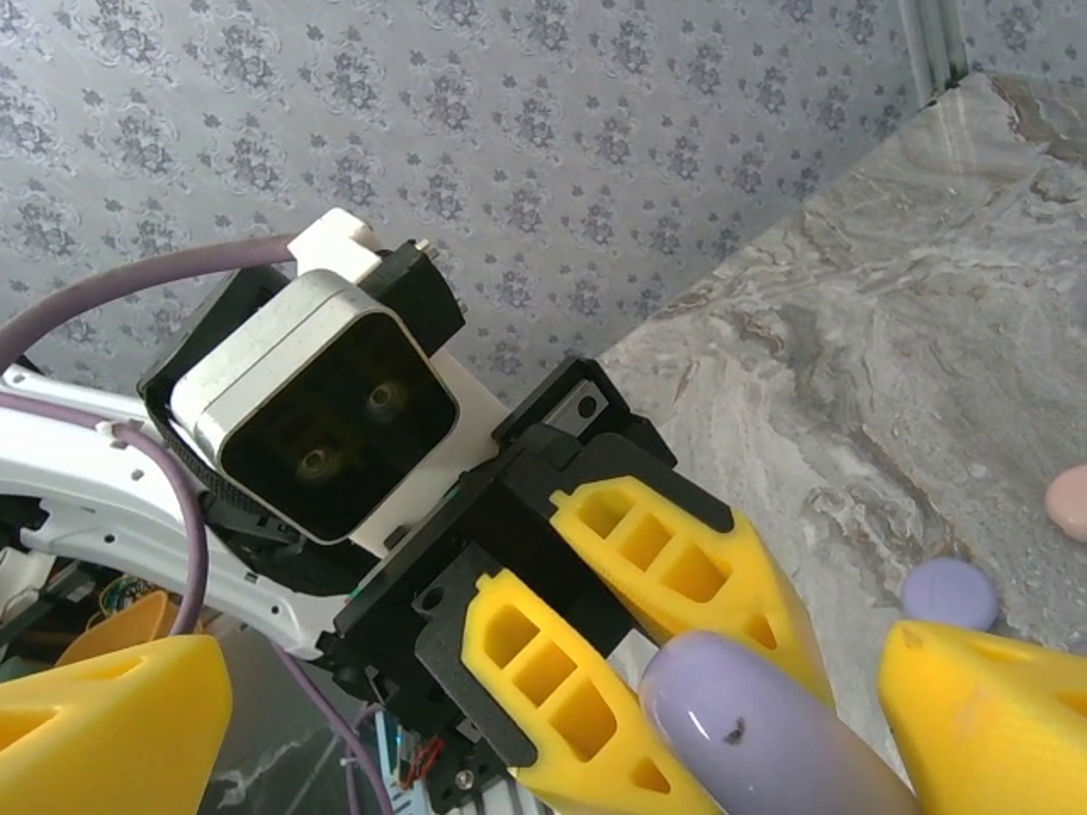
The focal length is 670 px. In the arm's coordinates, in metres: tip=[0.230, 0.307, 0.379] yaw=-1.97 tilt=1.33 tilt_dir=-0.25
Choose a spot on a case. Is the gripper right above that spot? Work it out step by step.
Case: at (765, 732)
Spot straight below the gripper: (624, 717)
Gap right in the image ≈ 0.025 m
Gap up in the image ≈ -0.013 m
Image right, in the arm's axes = (cos(yaw), sin(yaw)) = (cos(-1.97), sin(-1.97)) = (-0.389, -0.921)
Image up, in the arm's axes = (-sin(yaw), cos(yaw)) = (0.921, -0.389)
Move = gap right * image right + gap up * image up = 0.025 * (-0.389, -0.921) + (-0.013) * (0.921, -0.389) = (-0.022, -0.018) m
Goal = tip + move = (0.230, 0.307) + (-0.022, -0.018) = (0.208, 0.289) m
Distance to move = sqrt((-0.022)^2 + (-0.018)^2) = 0.028 m
Lined up (within 0.02 m)? 0.028 >= 0.02, so no
